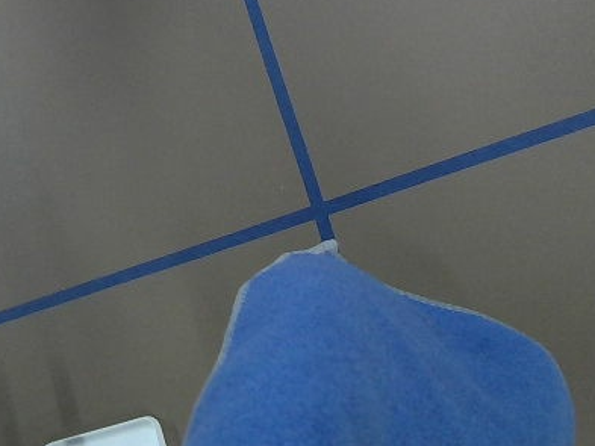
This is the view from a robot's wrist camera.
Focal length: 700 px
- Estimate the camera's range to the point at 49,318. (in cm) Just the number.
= 57.4
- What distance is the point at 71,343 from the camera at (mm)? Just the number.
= 567
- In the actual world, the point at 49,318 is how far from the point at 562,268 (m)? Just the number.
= 0.395
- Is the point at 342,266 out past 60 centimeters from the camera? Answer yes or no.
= no
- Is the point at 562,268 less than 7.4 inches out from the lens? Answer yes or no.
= no
